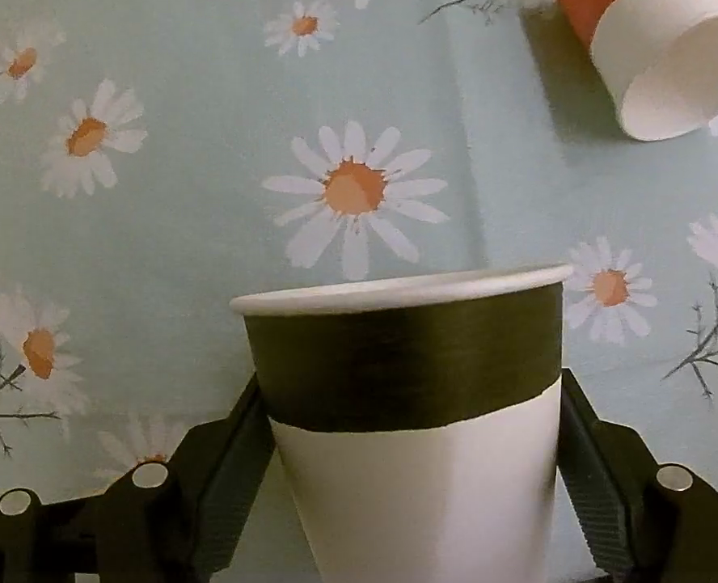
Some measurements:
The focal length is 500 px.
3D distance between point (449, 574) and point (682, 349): 0.132 m
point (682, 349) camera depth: 0.159 m
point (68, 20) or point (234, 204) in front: point (234, 204)
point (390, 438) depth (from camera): 0.079 m
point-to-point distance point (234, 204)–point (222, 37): 0.092 m
